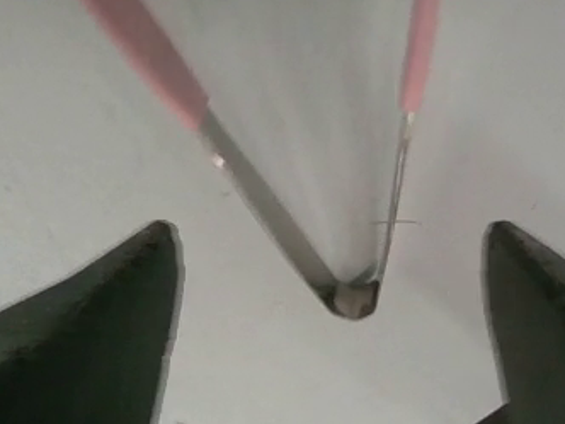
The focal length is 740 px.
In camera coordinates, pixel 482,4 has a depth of 20 centimeters.
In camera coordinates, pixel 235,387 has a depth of 27 centimeters.
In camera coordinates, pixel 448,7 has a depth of 20 centimeters.
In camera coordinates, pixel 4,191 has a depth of 25 centimeters.
